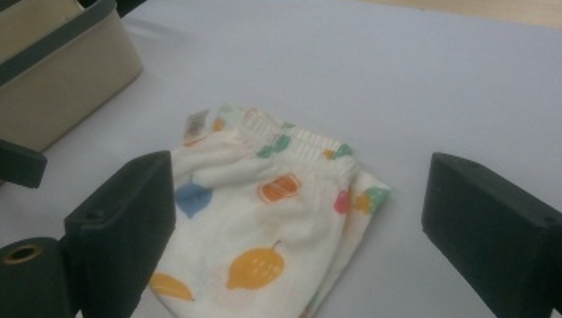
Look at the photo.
depth at the shorts @ <273, 212>:
0.219 meters
measured distance point <355, 22> to point <228, 22>:
0.156 meters
point <355, 22> depth from viewpoint:
0.357 meters
point <163, 147> distance to camera:
0.298 meters
shallower of point <228, 22> and point <182, 246>:
point <182, 246>
point <157, 249> depth estimate:
0.083 meters
point <247, 260> observed depth:
0.206 meters
